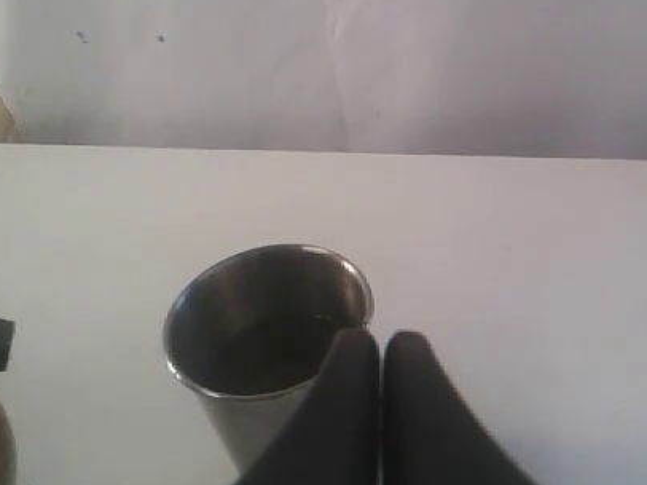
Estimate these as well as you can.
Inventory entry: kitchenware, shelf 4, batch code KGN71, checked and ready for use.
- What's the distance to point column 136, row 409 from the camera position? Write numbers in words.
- Forty-nine centimetres
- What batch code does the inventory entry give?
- KGN71
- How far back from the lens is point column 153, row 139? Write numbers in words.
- Eighty centimetres
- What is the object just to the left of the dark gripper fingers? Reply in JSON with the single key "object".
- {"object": "metal cup"}
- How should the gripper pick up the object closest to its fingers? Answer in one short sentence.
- Grip it gently by the side wall and keep it upright in case there is something inside.
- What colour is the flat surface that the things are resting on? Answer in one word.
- White
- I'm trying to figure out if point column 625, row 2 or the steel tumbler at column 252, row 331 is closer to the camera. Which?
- The steel tumbler at column 252, row 331
